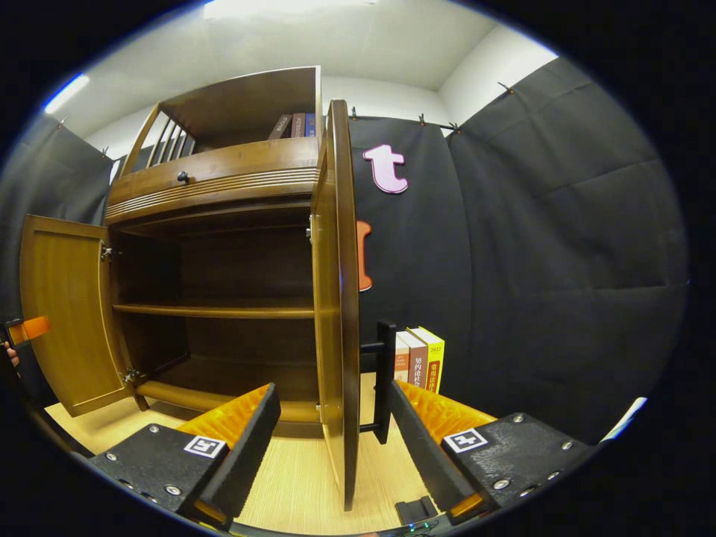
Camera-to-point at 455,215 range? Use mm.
1023 millimetres
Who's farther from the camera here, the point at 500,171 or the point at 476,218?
the point at 476,218
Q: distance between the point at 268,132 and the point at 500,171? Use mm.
1004 millimetres
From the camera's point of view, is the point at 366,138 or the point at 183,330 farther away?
the point at 366,138
